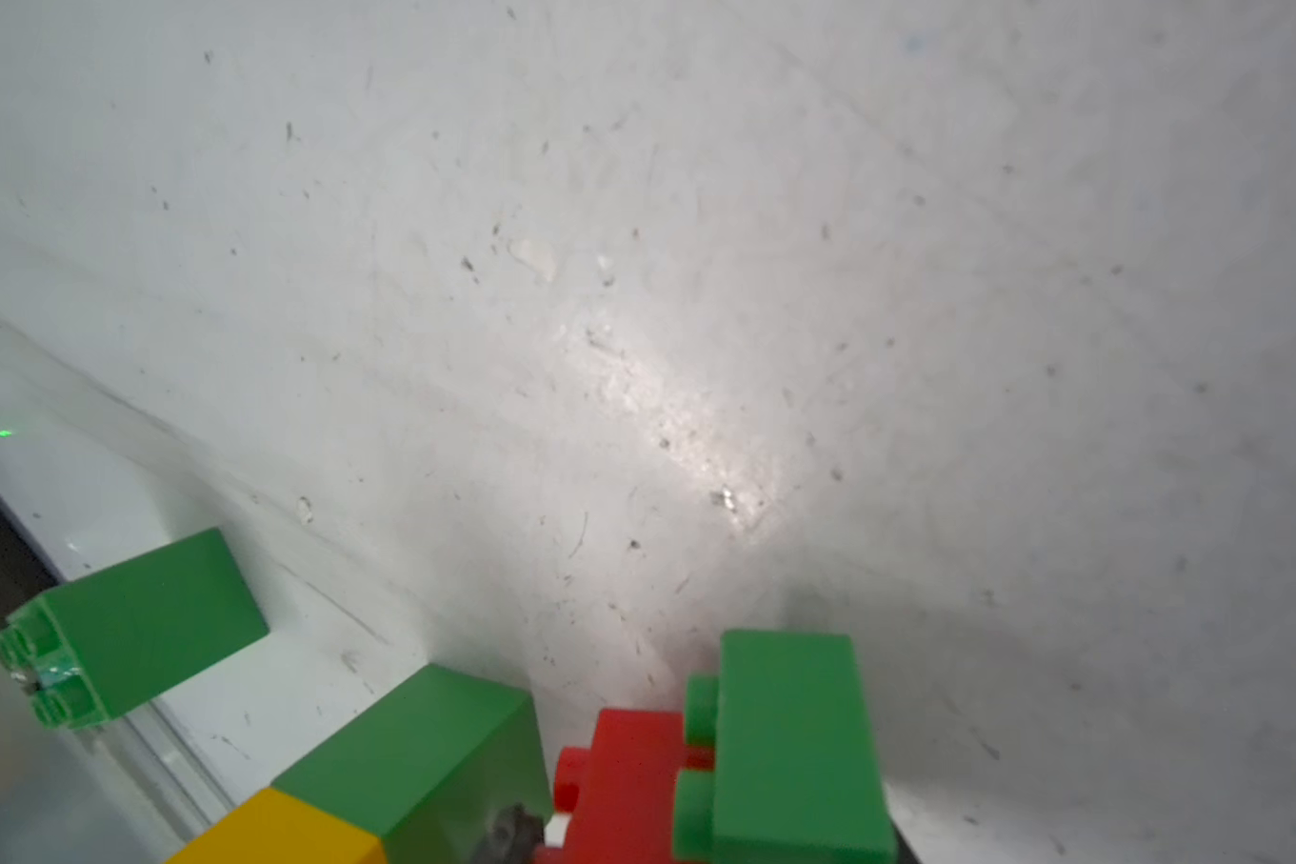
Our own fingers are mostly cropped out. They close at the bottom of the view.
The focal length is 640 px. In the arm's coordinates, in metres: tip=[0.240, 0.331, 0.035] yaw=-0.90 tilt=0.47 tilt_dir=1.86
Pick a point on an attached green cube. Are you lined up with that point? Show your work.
Attached green cube: pixel (417, 773)
Going straight down, the gripper lands at: (693, 844)
Offset right in the image ≈ -0.055 m
Offset up in the image ≈ -0.008 m, after correcting for the viewing angle (in raw pixels, the point is above the landing spot)
Image right, in the arm's axes = (cos(yaw), sin(yaw)) = (cos(-0.90), sin(-0.90)) = (0.622, -0.783)
Image up, in the arm's axes = (-sin(yaw), cos(yaw)) = (0.783, 0.622)
Move = offset right × image right + offset up × image up = -0.055 × (0.622, -0.783) + (-0.008) × (0.783, 0.622) = (-0.040, 0.038) m
Goal = tip + move = (0.240, 0.331) + (-0.040, 0.038) = (0.200, 0.369) m
Distance to move = √((-0.040)² + 0.038²) = 0.055 m
Lined up (within 0.02 m)? 0.055 ≥ 0.02, so no
